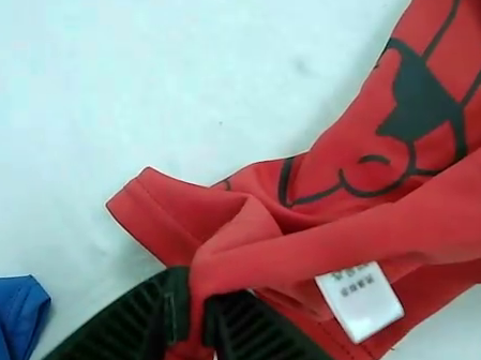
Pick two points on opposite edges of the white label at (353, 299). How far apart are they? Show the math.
True size: about 1.9 cm
Edge pixels: (333, 312), (386, 280)
Size in pixels = sqrt((386 - 333)^2 + (312 - 280)^2) = 62 px
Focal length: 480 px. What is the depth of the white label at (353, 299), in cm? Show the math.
Distance = focal length * true size / size in pixels = 480 * 1.9 / 62 = 14.7 cm
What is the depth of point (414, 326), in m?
0.180
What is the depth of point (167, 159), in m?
0.232
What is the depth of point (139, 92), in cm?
24.1
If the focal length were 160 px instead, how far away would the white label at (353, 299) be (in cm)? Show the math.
Distance = focal length * true size / size in pixels = 160 * 1.9 / 62 = 4.9 cm
